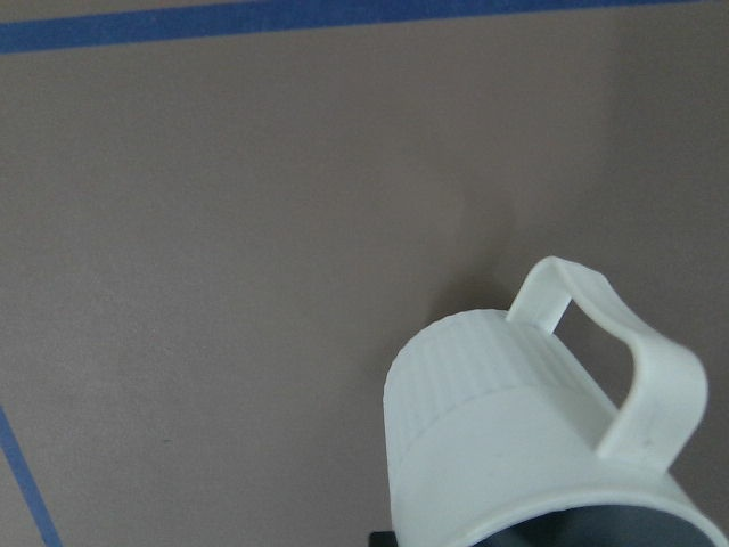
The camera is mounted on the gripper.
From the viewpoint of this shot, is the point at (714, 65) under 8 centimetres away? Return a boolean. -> false
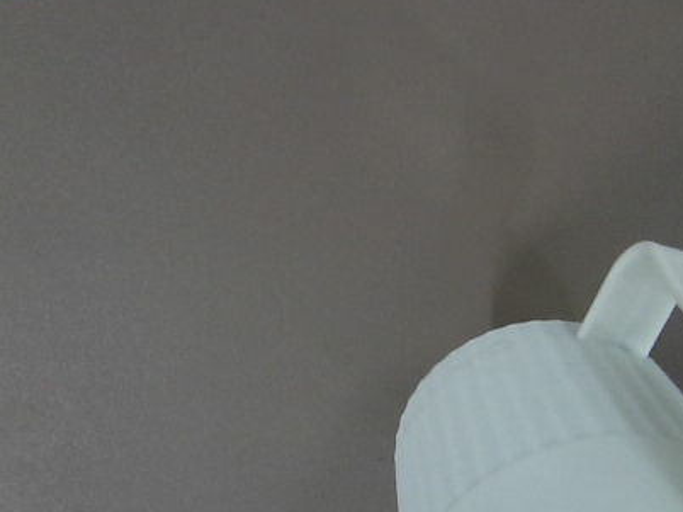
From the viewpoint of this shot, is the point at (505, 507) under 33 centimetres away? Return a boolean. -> true
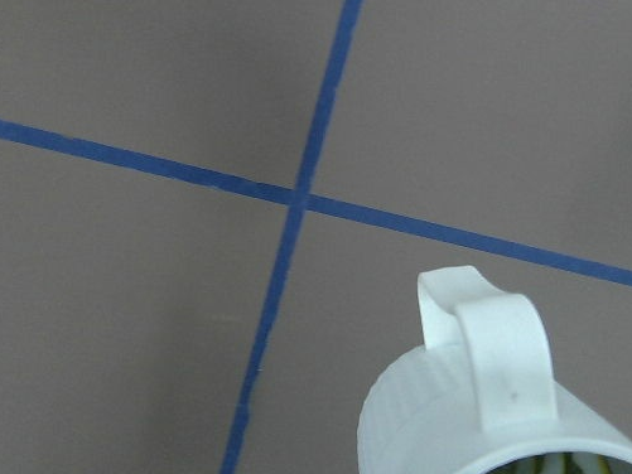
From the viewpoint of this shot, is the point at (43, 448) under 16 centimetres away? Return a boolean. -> false
